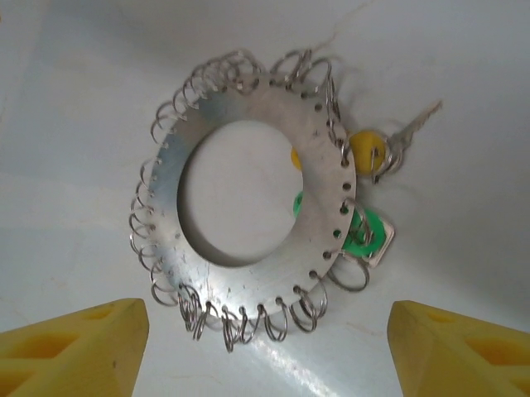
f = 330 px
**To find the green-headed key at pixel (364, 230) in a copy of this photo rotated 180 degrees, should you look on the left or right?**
Left

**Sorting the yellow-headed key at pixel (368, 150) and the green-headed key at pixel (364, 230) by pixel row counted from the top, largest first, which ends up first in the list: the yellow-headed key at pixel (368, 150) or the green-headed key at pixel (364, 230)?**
The green-headed key

